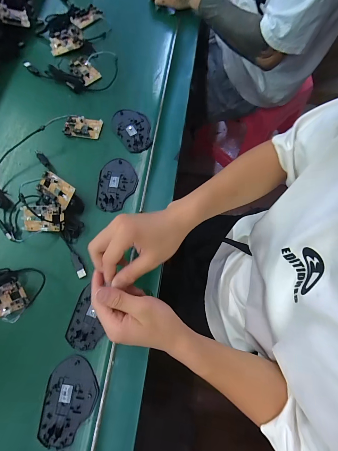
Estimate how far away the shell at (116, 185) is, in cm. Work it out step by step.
Endpoints: (116, 158), (116, 212)
True size ~ 10.2 cm
Apparent size = 212 - 158 = 54 px
Focal length ~ 230 px
Distance from the camera = focal length * true size / apparent size = 230 * 10.2 / 54 = 43.4 cm
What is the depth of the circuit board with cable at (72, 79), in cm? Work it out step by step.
Endpoints: (26, 69), (117, 58)
True size ~ 21.2 cm
Apparent size = sqrt((117 - 26)**2 + (69 - 58)**2) = 92 px
Distance from the camera = focal length * true size / apparent size = 230 * 21.2 / 92 = 53.0 cm
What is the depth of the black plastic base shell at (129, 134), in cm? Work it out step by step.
Endpoints: (131, 110), (131, 153)
True size ~ 9.0 cm
Apparent size = 153 - 110 = 43 px
Distance from the camera = focal length * true size / apparent size = 230 * 9.0 / 43 = 48.1 cm
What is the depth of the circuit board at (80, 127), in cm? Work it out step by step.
Endpoints: (64, 125), (101, 129)
True size ~ 7.9 cm
Apparent size = sqrt((101 - 64)**2 + (129 - 125)**2) = 37 px
Distance from the camera = focal length * true size / apparent size = 230 * 7.9 / 37 = 49.1 cm
